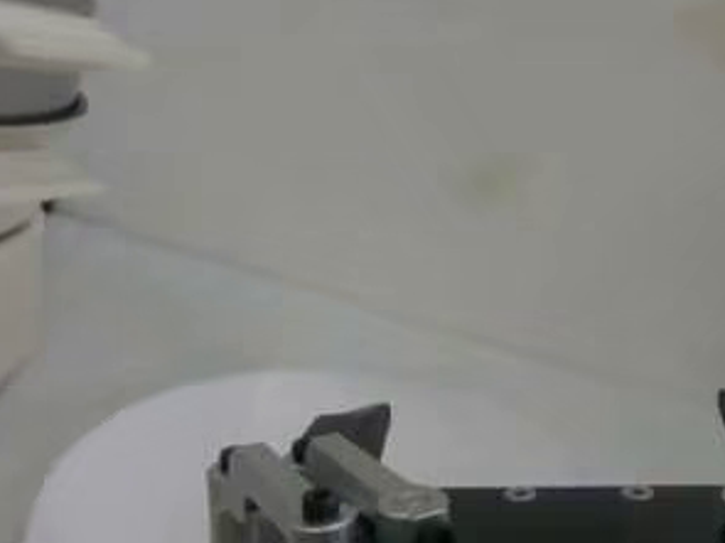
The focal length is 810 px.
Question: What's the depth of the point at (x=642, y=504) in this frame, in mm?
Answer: Maybe 157 millimetres.

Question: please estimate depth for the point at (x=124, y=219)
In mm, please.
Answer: About 726 millimetres.

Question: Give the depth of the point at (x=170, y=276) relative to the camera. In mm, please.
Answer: Somewhere near 670 millimetres.

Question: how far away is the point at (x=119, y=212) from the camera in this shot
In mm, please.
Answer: I'd estimate 725 millimetres.

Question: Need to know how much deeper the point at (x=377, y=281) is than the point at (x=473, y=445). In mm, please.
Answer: The point at (x=377, y=281) sits 217 millimetres further back.

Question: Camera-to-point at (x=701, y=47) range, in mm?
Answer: It's 631 millimetres away.

